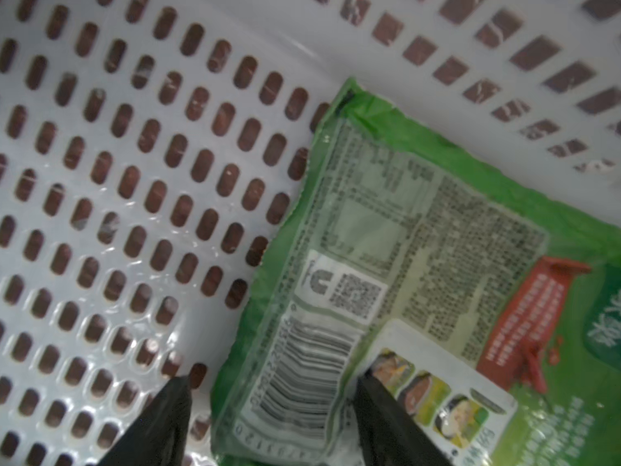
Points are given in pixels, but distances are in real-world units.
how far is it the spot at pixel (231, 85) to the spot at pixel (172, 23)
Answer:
1.0 in
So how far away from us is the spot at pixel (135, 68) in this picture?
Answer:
3.2 in
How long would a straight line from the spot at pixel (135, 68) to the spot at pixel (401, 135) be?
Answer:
3.4 in
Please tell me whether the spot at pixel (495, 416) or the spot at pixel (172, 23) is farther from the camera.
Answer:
the spot at pixel (495, 416)
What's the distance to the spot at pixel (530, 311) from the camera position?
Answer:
4.2 in
